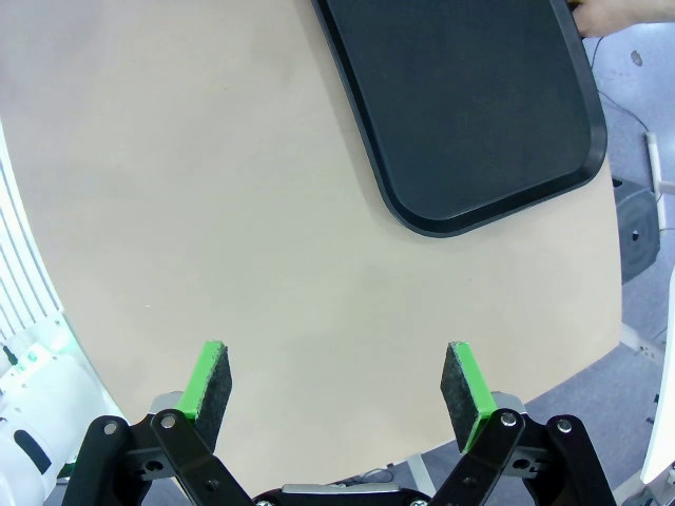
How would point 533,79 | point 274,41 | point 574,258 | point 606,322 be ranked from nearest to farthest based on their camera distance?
point 274,41, point 533,79, point 574,258, point 606,322

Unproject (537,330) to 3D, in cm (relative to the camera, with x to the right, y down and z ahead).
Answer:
(22.2, 7.7, 38.2)

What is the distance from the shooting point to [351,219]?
0.328 meters

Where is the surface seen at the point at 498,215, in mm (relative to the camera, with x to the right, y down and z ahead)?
(146, -42, 328)

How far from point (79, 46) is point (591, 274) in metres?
0.588

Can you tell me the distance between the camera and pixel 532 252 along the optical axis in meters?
0.357

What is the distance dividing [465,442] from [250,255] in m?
0.258

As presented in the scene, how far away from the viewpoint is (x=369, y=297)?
0.347m

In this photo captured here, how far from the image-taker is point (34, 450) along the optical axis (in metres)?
0.301

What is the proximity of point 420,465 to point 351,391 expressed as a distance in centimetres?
123.7

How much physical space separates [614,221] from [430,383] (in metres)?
0.286

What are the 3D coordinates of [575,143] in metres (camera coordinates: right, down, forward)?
(0.247, -0.123, 0.331)

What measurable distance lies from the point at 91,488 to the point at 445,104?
34.6cm

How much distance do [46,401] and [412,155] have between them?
1.717 ft

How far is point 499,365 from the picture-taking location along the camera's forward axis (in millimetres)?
386

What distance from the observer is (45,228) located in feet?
0.957

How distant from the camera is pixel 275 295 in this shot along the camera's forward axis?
1.101 feet

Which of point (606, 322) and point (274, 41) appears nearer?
point (274, 41)

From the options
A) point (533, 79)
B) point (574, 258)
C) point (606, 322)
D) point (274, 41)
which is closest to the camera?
point (274, 41)

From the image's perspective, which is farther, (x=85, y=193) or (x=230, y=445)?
(x=230, y=445)

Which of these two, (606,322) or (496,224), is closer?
(496,224)

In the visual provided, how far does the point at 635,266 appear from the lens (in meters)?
0.927

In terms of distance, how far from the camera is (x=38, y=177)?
279 millimetres
